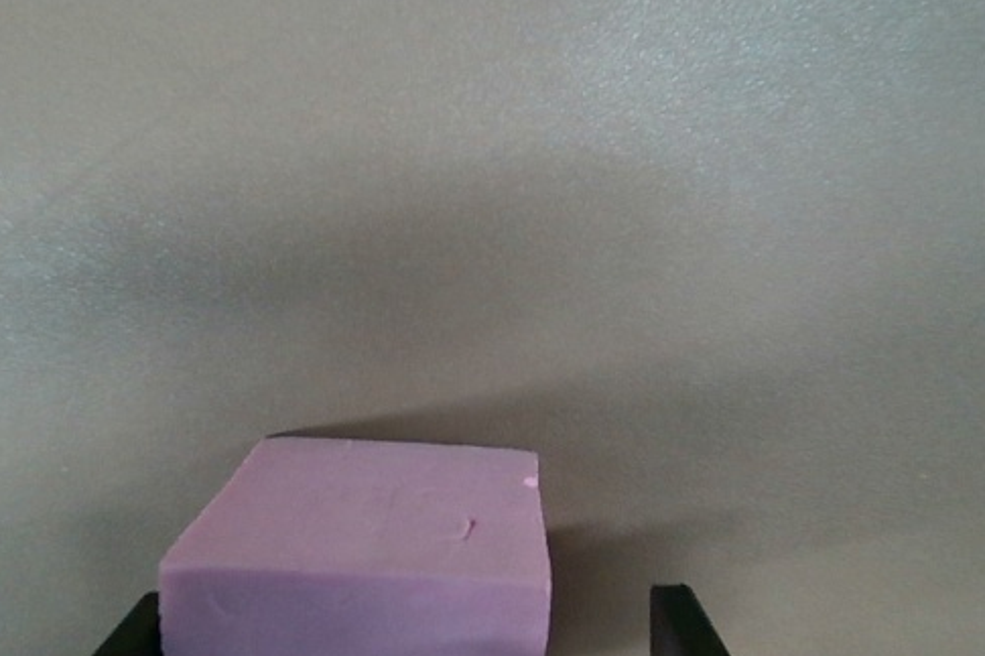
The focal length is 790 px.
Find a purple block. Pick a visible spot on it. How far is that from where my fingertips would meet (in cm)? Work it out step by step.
Where the fingertips would meet: at (422, 598), depth ≈ 16.4 cm
Purple block: at (358, 587), depth ≈ 12.1 cm
Forward = object depth − fingertip depth = 12.1 − 16.4 = -4.3 cm
Right of the fingertips ≈ -0.7 cm
Down from the fingertips ≈ -1.7 cm
Distance = √(forward² + right² + down²) = √((-4.3)² + (-0.7)² + (-1.7)²) = 4.7 cm
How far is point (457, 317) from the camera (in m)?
0.173
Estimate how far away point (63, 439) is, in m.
0.184
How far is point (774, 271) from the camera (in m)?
0.167
